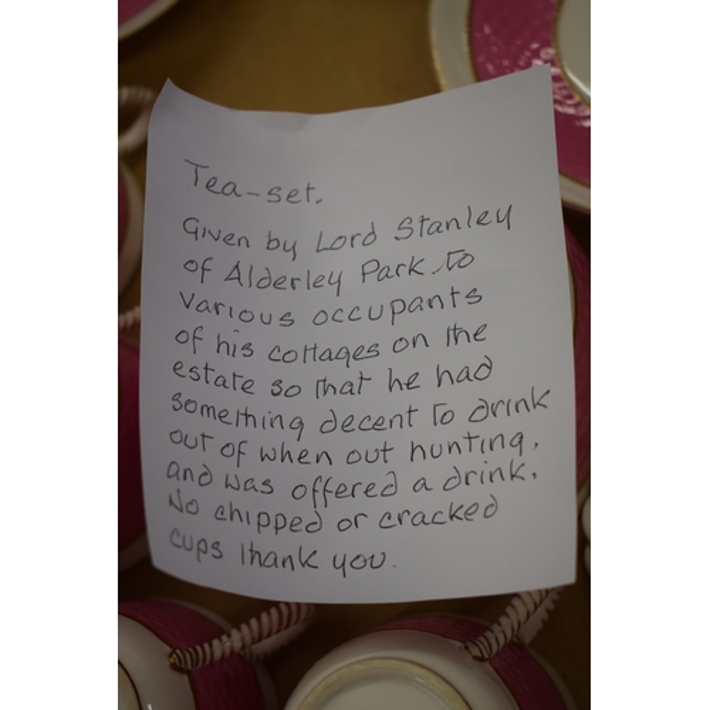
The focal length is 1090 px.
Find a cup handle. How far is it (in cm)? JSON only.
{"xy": [247, 638], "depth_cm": 37.9}
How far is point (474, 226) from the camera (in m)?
0.36
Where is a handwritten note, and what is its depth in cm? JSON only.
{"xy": [358, 348], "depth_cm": 36.4}
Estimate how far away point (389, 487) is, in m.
0.36
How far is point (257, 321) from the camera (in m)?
0.38
